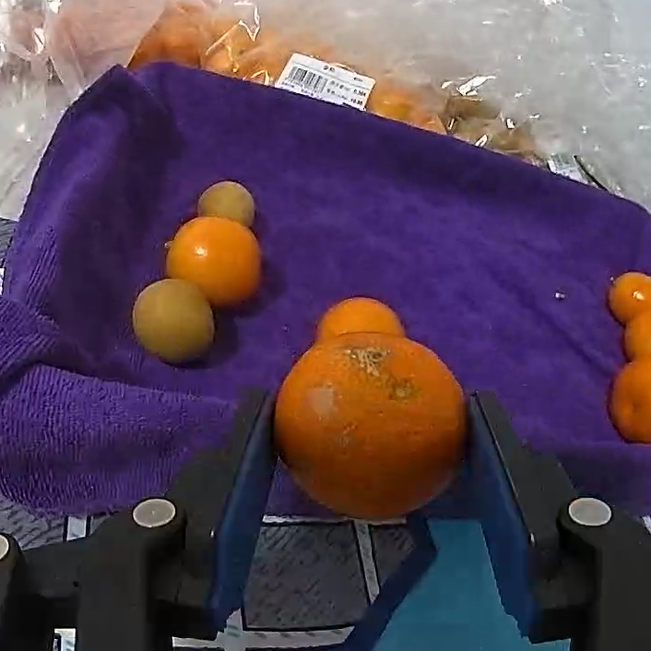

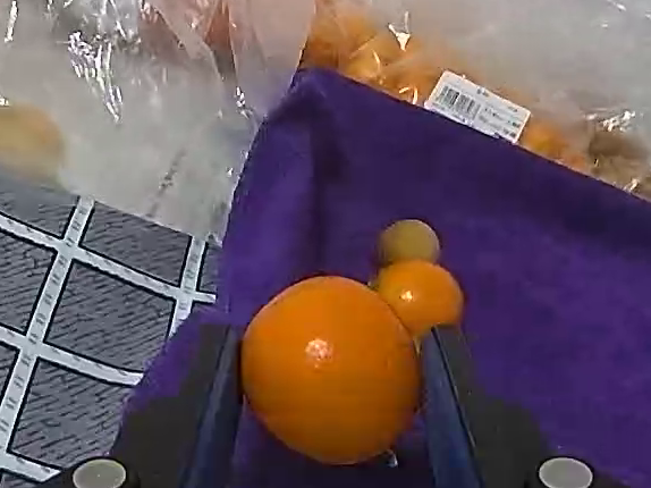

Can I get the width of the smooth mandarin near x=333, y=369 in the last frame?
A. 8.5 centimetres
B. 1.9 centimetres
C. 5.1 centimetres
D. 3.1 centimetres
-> D
